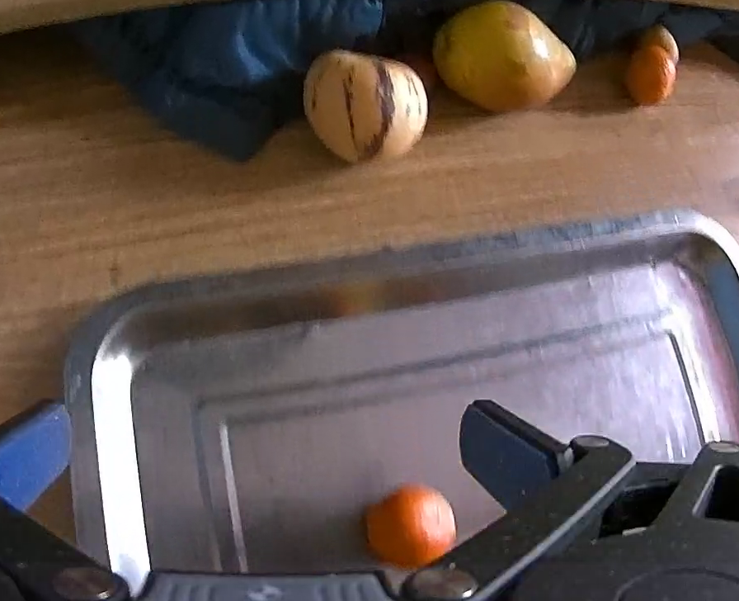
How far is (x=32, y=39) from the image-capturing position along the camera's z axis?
26.0 cm

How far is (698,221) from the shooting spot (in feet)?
0.867

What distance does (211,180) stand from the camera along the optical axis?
24.9cm

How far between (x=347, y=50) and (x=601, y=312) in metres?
0.159

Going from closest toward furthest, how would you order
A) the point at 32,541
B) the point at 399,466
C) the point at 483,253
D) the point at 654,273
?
the point at 32,541
the point at 399,466
the point at 483,253
the point at 654,273

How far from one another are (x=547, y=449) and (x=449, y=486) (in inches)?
4.79

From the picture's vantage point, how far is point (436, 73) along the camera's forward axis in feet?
0.888

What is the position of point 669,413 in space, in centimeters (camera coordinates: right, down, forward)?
(13.3, 5.0, 24.3)

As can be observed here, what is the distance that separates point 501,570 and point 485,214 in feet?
0.696

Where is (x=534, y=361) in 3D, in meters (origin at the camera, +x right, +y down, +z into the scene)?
(0.067, 0.025, 0.241)

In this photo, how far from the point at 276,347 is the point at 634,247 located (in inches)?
6.45

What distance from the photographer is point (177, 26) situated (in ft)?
0.755

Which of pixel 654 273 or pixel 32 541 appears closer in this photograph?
pixel 32 541

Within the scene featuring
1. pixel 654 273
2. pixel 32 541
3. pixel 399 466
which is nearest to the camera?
pixel 32 541

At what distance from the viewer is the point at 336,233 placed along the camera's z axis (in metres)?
0.250

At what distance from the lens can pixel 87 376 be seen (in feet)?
0.641

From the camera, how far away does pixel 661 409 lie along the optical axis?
24.3cm

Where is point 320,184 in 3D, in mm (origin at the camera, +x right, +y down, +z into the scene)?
(-21, -49, 257)

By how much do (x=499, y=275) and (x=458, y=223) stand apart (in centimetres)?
3.2

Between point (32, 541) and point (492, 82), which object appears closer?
point (32, 541)

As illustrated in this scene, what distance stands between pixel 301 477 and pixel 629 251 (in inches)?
6.74

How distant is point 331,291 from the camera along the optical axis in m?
0.226
